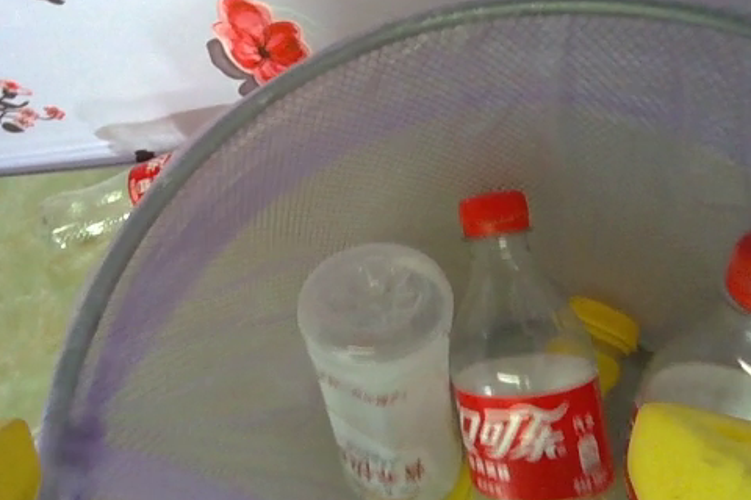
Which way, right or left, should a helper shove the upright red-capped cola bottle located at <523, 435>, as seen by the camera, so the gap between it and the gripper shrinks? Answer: left
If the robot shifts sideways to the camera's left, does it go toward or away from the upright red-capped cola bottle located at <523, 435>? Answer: away from
